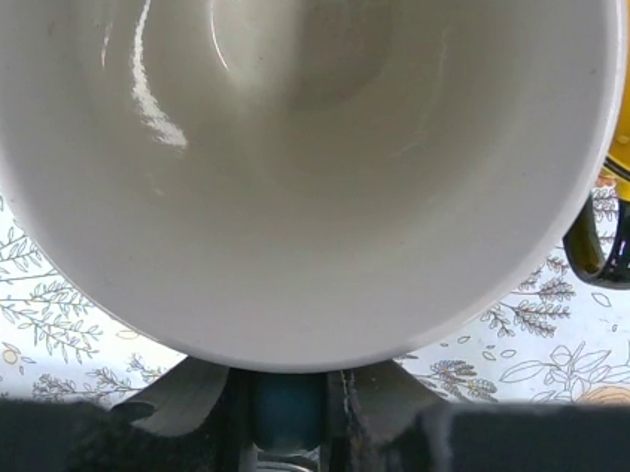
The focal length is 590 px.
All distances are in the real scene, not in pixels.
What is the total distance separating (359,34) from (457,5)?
0.025 meters

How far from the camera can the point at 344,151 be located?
11.3cm

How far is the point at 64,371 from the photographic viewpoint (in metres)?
0.286

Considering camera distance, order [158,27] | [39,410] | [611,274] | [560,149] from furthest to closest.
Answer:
[611,274], [158,27], [560,149], [39,410]

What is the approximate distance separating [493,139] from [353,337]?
1.44 inches

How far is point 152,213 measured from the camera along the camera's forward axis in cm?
9.4

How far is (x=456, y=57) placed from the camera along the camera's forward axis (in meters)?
0.099

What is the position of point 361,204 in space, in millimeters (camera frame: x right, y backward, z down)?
(8, -102, -5)

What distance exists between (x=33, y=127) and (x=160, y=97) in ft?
0.101

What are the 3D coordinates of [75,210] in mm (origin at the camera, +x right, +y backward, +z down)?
(-34, -82, -4)

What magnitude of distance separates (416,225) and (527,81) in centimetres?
2.7

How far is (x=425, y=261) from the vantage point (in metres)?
0.088

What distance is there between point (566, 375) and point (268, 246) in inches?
8.75

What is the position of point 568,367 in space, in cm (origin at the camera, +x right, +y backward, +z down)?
(11.6, -27.1, 6.0)

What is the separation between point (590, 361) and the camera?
0.885 ft

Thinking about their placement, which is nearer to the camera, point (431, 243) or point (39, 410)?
point (39, 410)

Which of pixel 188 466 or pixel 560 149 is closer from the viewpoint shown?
pixel 188 466

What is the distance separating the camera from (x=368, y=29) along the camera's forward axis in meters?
0.116

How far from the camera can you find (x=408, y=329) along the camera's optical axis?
0.272ft

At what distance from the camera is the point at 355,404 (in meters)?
0.077

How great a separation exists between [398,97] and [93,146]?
57mm

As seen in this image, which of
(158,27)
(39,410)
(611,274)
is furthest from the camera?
(611,274)

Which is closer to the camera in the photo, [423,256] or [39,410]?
[39,410]
